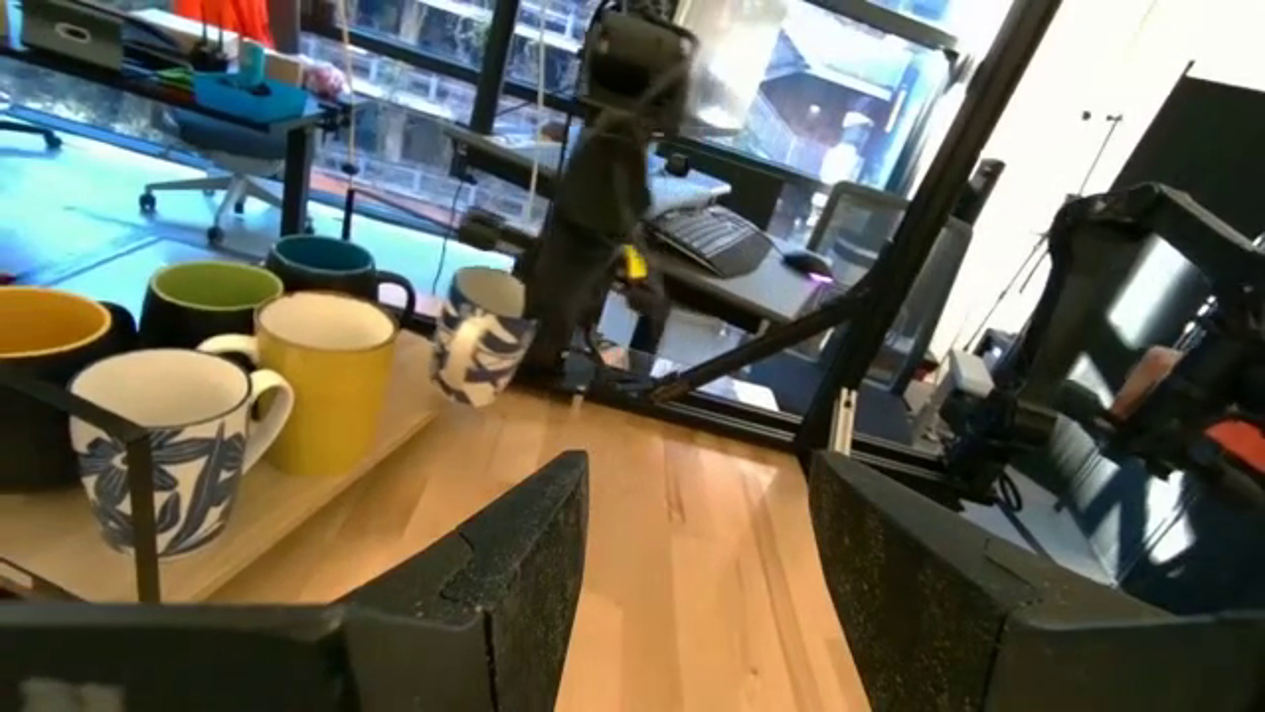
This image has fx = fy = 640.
What is the true length of the blue mug at pixel (485, 333), not its size in pixels?
Options: 26 cm | 12 cm
12 cm
Which is further into the scene, the white blue-leaf mug at pixel (182, 392) or the blue mug at pixel (485, 333)?
Options: the white blue-leaf mug | the blue mug
the blue mug
What gripper opening do I need for the blue mug at pixel (485, 333)?
Options: 8 cm | 4 cm
8 cm
Estimate the true distance between the yellow mug at pixel (323, 339) and the blue mug at pixel (485, 333).
Options: 27 cm | 12 cm
12 cm
